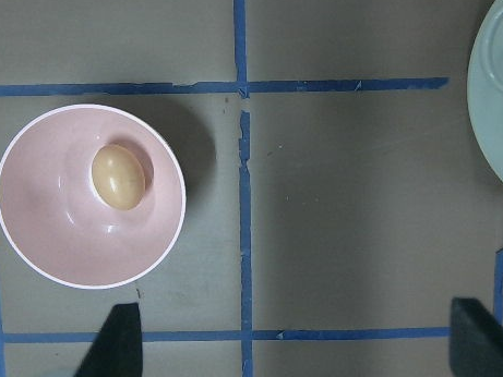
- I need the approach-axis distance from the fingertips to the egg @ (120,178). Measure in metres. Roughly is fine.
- 0.27 m.
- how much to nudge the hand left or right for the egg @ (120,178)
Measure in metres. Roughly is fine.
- Left: 0.12 m.
